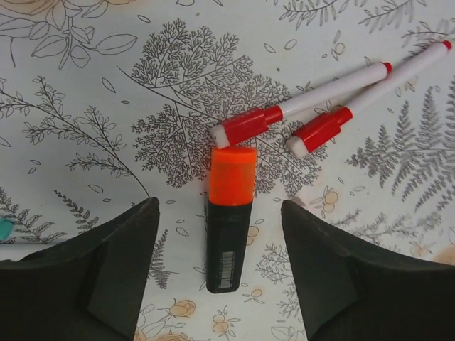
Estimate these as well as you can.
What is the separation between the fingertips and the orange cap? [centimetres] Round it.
roughly 2 centimeters
